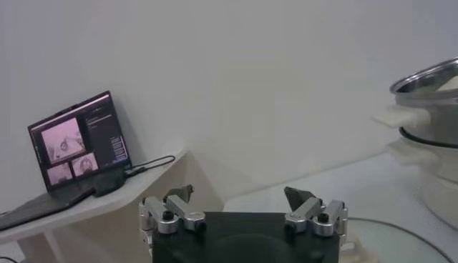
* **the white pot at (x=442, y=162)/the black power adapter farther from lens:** the black power adapter
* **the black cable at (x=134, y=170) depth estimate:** 64.8 centimetres
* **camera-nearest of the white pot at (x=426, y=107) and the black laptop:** the white pot
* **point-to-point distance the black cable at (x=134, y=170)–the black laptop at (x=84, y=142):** 29.4 centimetres
